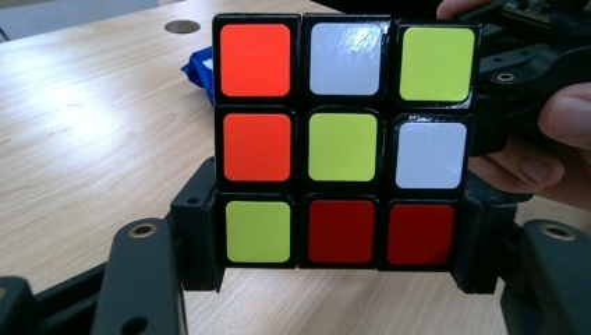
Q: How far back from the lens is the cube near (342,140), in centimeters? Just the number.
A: 7.0
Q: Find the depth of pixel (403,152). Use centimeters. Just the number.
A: 7.2
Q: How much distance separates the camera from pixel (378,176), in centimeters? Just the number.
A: 7.3
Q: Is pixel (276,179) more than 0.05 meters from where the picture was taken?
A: yes
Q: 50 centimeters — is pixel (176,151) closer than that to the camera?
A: yes
